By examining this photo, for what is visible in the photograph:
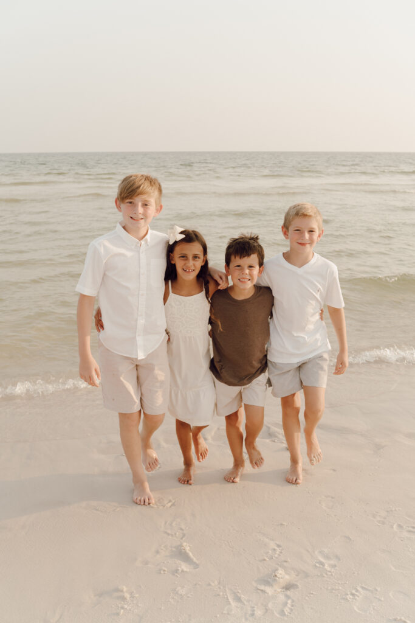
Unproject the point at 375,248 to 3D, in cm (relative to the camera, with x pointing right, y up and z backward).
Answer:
(323, 121, -987)

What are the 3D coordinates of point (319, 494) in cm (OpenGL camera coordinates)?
(62, -102, -286)

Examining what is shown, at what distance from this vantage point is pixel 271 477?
3049 mm

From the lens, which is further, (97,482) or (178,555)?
(97,482)

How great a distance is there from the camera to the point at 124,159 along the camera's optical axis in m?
48.9

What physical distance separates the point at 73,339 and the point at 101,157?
57.1 m

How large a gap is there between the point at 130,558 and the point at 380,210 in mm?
14215

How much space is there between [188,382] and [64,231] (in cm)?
845

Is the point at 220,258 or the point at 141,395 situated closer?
the point at 141,395

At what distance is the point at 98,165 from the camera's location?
3528 cm

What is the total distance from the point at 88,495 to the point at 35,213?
11.3 metres

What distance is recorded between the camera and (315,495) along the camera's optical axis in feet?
9.36

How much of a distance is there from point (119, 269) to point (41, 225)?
9367 millimetres

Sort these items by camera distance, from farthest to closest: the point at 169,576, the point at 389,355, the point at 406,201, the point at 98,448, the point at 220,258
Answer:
the point at 406,201 > the point at 220,258 > the point at 389,355 > the point at 98,448 > the point at 169,576

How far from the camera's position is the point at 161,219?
1236 centimetres

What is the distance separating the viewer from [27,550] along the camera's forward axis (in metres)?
2.44

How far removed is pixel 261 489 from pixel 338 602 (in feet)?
2.90

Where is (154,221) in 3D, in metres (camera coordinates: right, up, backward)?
(-1.25, 2.11, -12.04)

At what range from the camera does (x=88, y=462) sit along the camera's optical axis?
3244 millimetres

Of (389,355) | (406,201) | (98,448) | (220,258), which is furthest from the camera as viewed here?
(406,201)

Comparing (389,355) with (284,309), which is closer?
(284,309)

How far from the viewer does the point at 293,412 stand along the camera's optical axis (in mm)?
3066

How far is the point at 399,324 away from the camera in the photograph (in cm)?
597
